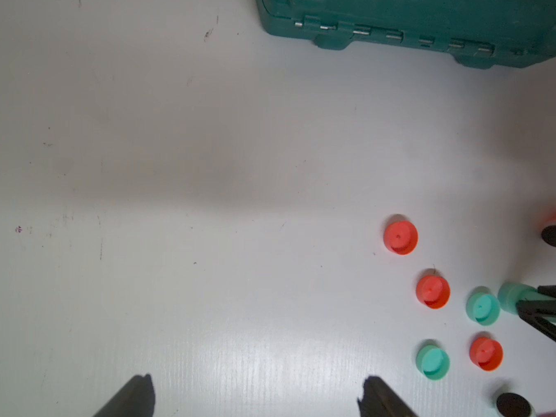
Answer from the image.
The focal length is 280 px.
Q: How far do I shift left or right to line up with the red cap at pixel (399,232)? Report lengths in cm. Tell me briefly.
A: It's 11.9 centimetres right.
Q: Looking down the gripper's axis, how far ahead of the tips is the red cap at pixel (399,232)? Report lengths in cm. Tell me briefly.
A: 14.5 centimetres more.
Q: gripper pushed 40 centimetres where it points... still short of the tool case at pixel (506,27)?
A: No
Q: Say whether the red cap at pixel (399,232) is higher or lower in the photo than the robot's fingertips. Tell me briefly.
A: The red cap at pixel (399,232) is higher in the photo.
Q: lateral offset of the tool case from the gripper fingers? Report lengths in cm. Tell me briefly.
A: Maybe 17.2 centimetres right.
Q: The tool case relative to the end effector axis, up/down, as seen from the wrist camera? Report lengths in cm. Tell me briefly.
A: Should be 12.2 centimetres up.
